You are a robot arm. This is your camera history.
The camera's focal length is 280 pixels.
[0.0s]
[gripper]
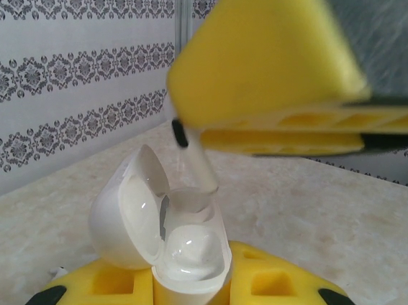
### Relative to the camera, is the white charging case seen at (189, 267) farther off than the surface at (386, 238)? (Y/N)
N

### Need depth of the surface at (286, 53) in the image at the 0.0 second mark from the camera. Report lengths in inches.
1.9 inches

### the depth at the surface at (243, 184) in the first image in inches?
23.3 inches

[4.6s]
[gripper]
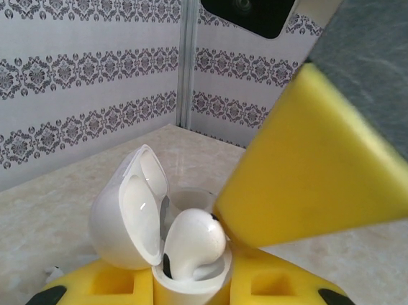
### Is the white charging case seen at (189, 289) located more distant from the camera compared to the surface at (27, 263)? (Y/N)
N

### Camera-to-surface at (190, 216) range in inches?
2.8 inches

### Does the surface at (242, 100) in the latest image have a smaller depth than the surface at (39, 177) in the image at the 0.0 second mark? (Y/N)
N

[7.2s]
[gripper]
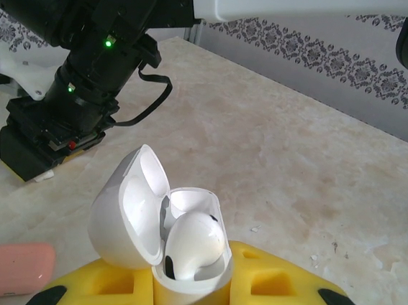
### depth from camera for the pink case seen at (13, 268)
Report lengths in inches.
9.0 inches

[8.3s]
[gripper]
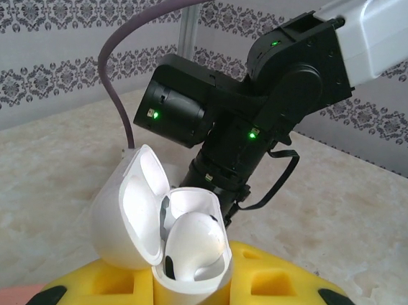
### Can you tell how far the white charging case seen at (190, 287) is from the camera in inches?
2.6 inches

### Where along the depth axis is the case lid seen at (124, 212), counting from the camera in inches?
2.4 inches

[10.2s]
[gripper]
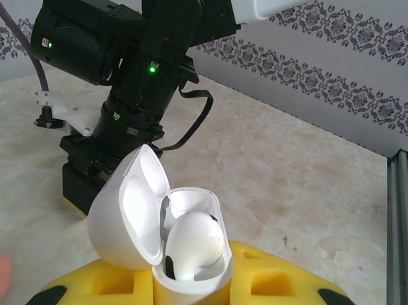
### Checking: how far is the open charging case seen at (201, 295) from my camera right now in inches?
2.5 inches

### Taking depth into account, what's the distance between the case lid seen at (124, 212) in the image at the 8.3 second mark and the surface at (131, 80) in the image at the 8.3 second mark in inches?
29.8 inches

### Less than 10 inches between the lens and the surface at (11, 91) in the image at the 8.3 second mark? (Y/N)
N

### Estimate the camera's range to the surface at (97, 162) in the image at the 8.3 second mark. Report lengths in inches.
19.1 inches

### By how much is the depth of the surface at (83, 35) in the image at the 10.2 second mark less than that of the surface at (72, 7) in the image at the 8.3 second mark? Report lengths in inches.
12.7 inches

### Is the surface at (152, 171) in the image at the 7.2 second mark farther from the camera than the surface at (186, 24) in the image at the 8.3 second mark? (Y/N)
N

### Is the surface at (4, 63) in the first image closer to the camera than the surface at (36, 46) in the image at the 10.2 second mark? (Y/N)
N

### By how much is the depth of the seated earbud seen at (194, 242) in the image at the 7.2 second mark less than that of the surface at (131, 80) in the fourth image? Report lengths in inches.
27.4 inches

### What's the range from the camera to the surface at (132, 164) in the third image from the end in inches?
3.3 inches

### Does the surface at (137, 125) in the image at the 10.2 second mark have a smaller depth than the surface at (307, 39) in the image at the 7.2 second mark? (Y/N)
Y

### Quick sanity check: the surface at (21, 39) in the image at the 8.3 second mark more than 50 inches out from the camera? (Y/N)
N

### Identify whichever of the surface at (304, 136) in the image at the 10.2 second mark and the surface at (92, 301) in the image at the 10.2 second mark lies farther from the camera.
The surface at (304, 136) in the image at the 10.2 second mark

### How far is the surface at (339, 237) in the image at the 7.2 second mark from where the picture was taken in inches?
14.2 inches

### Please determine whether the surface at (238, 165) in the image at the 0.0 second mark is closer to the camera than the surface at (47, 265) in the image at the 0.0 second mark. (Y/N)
N

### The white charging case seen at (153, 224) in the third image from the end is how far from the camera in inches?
3.0 inches

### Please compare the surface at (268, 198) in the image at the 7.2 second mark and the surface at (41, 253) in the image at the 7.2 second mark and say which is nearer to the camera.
The surface at (41, 253) in the image at the 7.2 second mark

